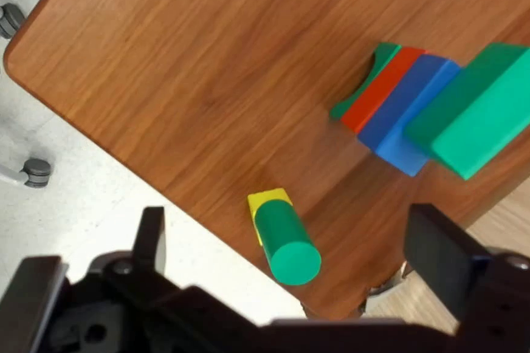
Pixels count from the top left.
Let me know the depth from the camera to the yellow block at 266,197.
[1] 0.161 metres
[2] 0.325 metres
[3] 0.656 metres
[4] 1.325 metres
2
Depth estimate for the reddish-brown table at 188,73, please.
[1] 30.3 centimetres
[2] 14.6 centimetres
1
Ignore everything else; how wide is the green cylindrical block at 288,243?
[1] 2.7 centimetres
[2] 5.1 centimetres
1
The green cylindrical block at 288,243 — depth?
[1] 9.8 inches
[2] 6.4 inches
1
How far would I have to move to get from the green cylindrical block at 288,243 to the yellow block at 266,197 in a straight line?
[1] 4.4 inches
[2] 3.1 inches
2
